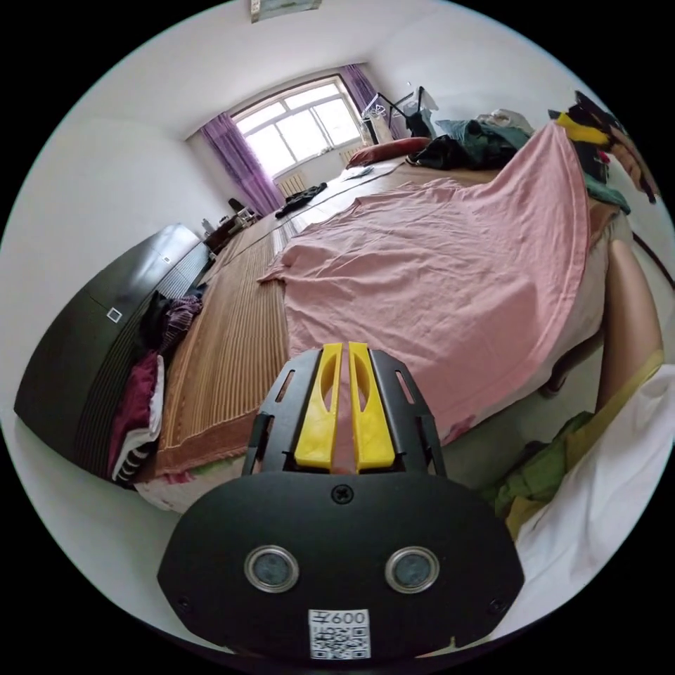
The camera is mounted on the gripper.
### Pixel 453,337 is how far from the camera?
It's roughly 27.3 centimetres from the lens.

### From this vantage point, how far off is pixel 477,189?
Maybe 51.4 centimetres.

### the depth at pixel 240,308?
I'd estimate 67.1 centimetres.

